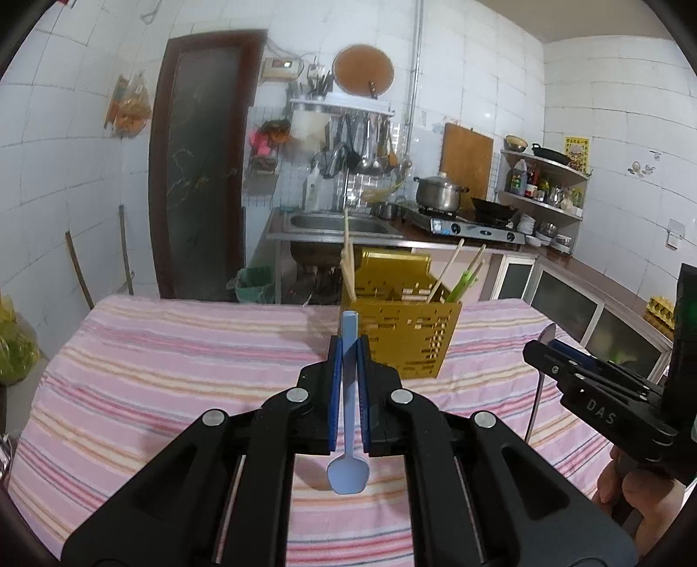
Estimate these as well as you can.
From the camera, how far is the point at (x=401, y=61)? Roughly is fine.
126 cm

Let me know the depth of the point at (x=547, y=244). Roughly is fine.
165 cm

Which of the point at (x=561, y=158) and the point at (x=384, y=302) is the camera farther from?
the point at (x=561, y=158)

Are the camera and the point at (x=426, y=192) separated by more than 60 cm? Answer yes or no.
yes

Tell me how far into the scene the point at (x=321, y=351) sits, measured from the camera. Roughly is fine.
40 cm

